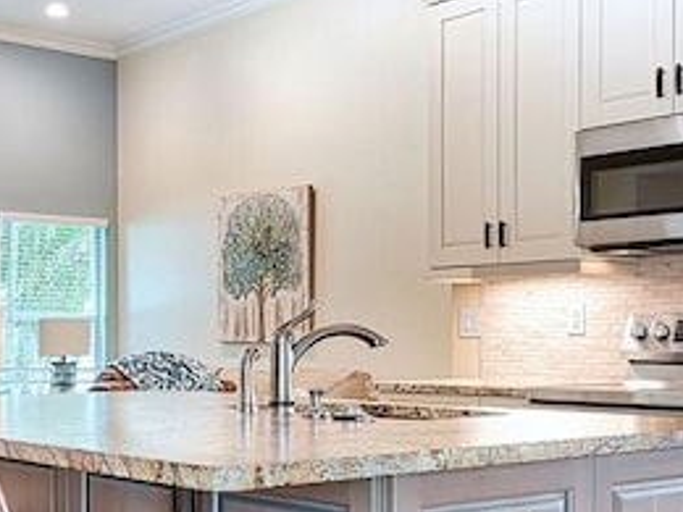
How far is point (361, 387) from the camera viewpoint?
194 inches

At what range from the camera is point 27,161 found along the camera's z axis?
8.32m

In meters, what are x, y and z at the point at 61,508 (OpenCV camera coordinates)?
(-0.57, 0.52, 2.40)

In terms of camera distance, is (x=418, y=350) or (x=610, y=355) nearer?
(x=610, y=355)

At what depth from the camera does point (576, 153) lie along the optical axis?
4285mm

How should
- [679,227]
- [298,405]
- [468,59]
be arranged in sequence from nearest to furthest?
1. [298,405]
2. [679,227]
3. [468,59]

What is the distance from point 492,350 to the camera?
16.5 feet

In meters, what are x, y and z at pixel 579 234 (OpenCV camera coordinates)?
(0.84, -0.07, 4.27)

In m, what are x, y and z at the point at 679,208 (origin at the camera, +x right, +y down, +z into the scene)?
(1.11, -0.15, 3.95)

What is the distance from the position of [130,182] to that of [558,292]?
4559 millimetres

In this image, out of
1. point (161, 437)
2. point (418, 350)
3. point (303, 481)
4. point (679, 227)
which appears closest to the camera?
point (303, 481)

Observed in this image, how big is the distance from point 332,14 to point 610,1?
2.86 m

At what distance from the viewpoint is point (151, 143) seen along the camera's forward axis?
838cm

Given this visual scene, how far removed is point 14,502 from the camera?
259cm

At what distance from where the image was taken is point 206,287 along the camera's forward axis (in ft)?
25.4

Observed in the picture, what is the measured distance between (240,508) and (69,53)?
280 inches

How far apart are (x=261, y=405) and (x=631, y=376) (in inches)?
82.0

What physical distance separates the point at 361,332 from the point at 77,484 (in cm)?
67

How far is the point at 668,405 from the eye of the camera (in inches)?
143

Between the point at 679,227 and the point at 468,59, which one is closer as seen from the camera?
the point at 679,227

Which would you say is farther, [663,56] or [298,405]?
[663,56]

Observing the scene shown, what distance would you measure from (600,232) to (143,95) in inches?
196

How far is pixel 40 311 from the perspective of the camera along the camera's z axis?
329 inches
